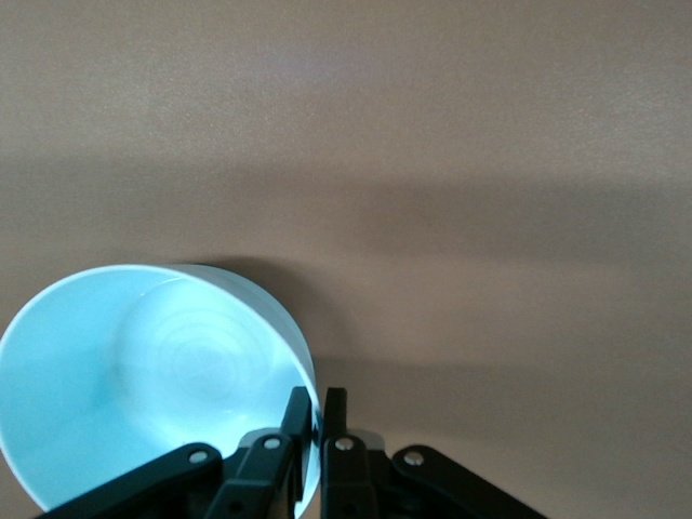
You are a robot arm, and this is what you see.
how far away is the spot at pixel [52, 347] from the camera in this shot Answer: about 15.1 cm
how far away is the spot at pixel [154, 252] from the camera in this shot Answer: about 17.4 cm
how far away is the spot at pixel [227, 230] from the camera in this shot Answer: about 16.9 cm
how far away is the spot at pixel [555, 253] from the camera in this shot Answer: about 16.1 cm
